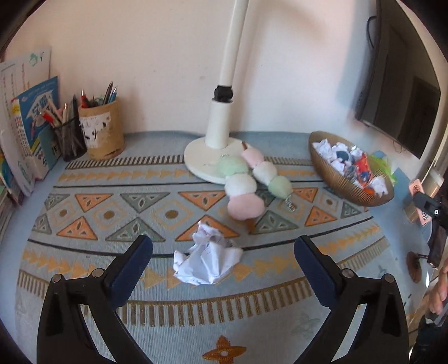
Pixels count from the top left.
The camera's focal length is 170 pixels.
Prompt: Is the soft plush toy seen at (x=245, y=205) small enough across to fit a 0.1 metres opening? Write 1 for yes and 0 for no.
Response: 1

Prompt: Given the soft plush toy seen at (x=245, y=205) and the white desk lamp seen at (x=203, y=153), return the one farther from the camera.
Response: The white desk lamp.

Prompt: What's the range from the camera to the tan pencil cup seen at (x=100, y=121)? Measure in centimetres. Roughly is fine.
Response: 25 centimetres.

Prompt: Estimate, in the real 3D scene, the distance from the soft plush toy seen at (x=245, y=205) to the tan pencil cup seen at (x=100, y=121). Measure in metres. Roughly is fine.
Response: 0.30 metres.

